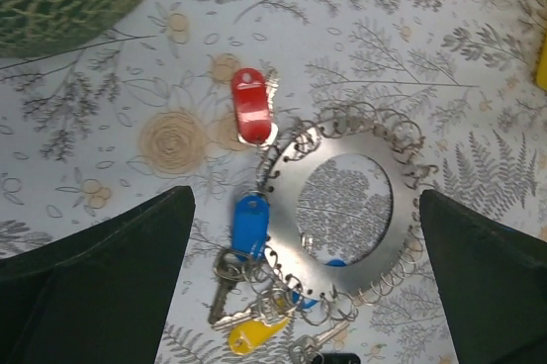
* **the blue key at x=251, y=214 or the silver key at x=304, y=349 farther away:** silver key
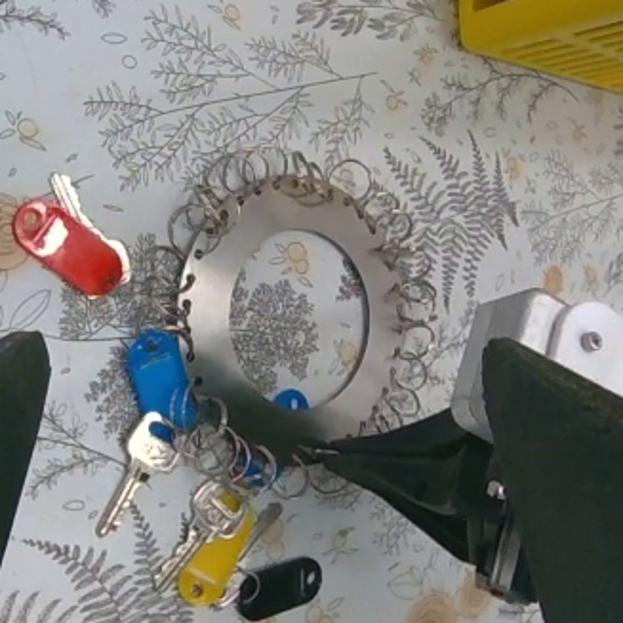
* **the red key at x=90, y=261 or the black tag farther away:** black tag
